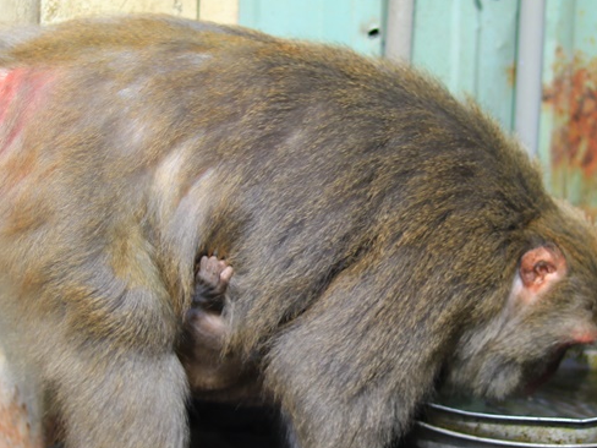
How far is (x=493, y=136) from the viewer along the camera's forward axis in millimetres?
4024

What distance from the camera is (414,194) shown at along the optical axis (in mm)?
3781

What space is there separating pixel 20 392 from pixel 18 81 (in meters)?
1.14

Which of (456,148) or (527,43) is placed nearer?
(456,148)

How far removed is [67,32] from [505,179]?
1.39 m

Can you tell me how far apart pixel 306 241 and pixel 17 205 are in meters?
0.82

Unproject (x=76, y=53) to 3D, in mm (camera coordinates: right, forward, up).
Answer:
(-638, 3798, 491)

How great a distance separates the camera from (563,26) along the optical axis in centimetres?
519

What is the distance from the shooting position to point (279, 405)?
4.06 meters

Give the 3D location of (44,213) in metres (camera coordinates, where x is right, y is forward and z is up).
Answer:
(-0.71, 3.66, 0.03)

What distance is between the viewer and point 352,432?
3751mm

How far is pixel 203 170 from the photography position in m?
3.70

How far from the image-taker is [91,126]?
368 centimetres

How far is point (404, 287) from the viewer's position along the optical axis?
374 centimetres

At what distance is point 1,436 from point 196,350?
32.9 inches

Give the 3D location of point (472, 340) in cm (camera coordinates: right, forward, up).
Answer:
(55, 406, -37)

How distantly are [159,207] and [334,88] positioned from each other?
2.08ft

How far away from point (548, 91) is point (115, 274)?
2.31 meters

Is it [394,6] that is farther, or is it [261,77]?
[394,6]

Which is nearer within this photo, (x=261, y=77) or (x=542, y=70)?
(x=261, y=77)

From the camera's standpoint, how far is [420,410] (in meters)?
4.09
